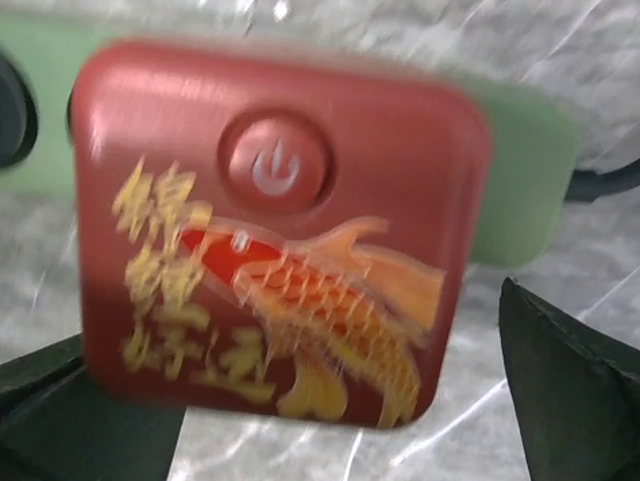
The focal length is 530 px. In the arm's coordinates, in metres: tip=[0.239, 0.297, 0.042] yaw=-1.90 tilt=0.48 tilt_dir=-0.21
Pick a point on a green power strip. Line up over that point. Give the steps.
Green power strip: at (47, 46)
Where the gripper would land: (358, 247)
Offset right in the image ≈ -0.073 m
Offset up in the image ≈ 0.066 m
Image right, in the arm's axes = (cos(yaw), sin(yaw)) = (cos(-1.90), sin(-1.90)) = (-0.323, -0.946)
Image up, in the arm's axes = (-sin(yaw), cos(yaw)) = (0.946, -0.323)
Move = offset right * image right + offset up * image up = -0.073 * (-0.323, -0.946) + 0.066 * (0.946, -0.323) = (0.086, 0.048) m
Goal = tip + move = (0.239, 0.297) + (0.086, 0.048) = (0.325, 0.345) m
Distance to move = sqrt(0.086^2 + 0.048^2) = 0.098 m
Lined up before the move (within 0.02 m)? 0.098 >= 0.02, so no
